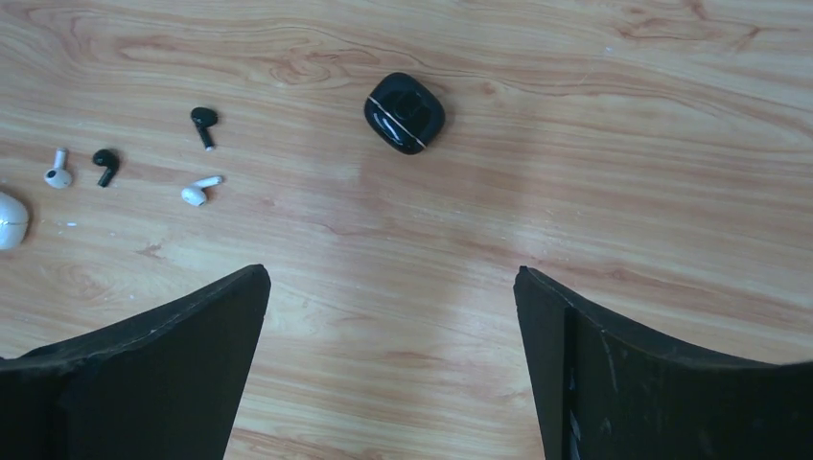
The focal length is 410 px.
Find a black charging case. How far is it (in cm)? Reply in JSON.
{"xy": [405, 112], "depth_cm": 27.5}
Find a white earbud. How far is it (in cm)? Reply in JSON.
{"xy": [193, 195], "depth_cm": 31.4}
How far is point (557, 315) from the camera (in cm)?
10.3
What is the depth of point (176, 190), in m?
0.327
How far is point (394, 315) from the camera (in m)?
0.315
